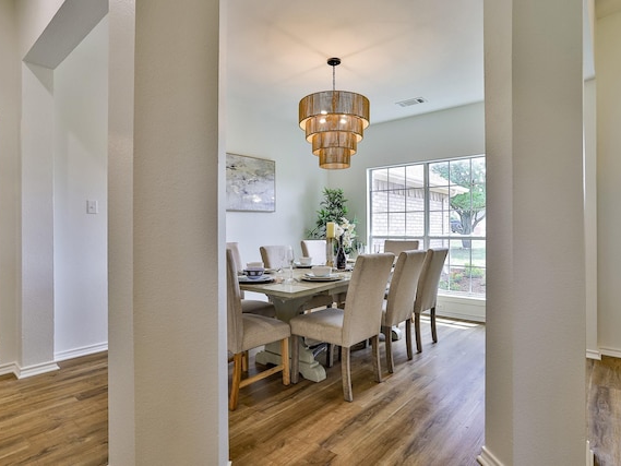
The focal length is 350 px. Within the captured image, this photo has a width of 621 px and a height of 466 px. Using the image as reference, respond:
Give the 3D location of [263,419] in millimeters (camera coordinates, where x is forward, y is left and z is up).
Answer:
(2000, 273, -1081)

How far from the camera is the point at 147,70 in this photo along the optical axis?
4.02 ft

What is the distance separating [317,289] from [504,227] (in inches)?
48.5

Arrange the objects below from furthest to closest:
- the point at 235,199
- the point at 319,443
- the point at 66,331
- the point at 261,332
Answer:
1. the point at 235,199
2. the point at 66,331
3. the point at 261,332
4. the point at 319,443

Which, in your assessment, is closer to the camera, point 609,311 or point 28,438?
point 28,438

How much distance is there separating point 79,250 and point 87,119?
1.17 m

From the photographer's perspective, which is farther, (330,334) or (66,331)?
(66,331)

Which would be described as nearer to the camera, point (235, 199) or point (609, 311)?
point (609, 311)

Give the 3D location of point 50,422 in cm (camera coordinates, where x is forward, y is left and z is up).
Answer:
(196, 148, -108)

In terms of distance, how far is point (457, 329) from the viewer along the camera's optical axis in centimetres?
396

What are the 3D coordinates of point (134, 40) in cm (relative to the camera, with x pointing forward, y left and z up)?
(121, 61, 67)

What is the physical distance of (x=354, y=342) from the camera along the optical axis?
7.60 feet

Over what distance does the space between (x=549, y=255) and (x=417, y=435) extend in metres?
1.18

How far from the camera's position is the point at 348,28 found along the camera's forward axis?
109 inches

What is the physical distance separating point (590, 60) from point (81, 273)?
456cm

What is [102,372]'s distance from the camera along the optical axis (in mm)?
2665

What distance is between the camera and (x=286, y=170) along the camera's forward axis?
515 cm

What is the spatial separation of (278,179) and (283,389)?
3218 millimetres

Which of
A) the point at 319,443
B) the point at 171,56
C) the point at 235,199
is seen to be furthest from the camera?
the point at 235,199

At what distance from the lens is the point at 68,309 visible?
2973mm

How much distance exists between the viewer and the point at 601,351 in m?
3.09

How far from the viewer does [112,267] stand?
1307mm

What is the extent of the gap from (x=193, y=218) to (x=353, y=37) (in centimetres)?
238
